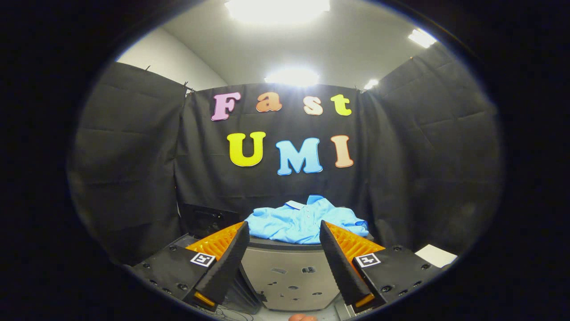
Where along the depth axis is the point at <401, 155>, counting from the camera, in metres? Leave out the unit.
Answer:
0.834
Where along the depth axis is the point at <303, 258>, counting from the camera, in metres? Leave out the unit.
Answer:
0.314
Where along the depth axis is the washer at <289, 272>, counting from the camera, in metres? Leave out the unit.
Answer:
0.327
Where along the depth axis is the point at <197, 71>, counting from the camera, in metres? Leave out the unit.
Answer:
1.470
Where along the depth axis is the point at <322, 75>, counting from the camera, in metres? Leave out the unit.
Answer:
2.275
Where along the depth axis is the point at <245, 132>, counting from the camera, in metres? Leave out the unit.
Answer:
1.149
